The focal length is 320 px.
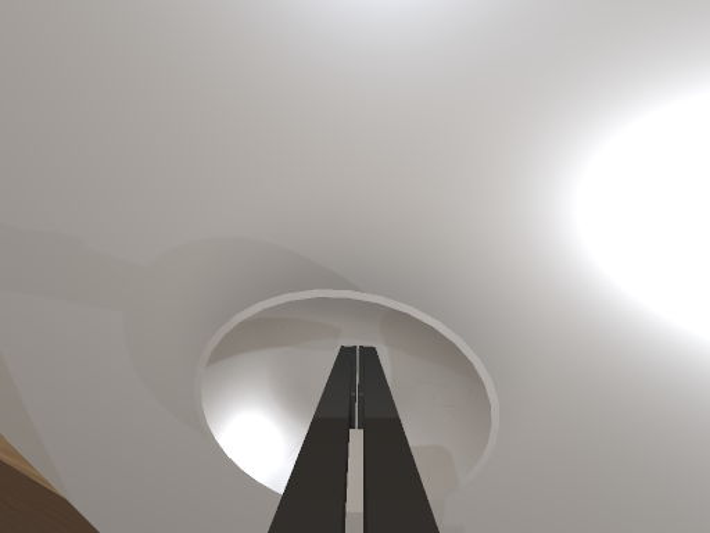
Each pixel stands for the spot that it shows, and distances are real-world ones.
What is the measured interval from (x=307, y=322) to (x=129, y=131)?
103mm

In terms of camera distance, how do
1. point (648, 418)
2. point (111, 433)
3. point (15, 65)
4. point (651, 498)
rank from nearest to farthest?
1. point (15, 65)
2. point (648, 418)
3. point (651, 498)
4. point (111, 433)

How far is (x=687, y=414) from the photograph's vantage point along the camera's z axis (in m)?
0.150

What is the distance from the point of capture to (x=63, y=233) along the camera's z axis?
0.474 feet

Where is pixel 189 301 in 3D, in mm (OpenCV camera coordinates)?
(-79, 17, 153)

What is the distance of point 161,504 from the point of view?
225 mm

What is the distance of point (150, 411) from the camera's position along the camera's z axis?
0.187 metres

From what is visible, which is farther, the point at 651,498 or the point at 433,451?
the point at 651,498

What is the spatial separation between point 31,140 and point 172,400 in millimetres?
139

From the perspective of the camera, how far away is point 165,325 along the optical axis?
0.524 feet

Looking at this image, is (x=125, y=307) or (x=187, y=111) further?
(x=125, y=307)

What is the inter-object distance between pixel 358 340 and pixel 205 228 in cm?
8.3

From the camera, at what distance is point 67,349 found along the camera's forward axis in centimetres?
17.3

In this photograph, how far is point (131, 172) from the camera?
13.0 centimetres

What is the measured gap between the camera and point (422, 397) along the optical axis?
15.5cm

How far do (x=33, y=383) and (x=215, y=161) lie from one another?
0.184 meters

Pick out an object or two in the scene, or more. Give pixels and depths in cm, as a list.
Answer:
- bowl (290, 369): 15.8 cm

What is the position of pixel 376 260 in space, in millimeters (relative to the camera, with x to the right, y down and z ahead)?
(9, -3, 134)
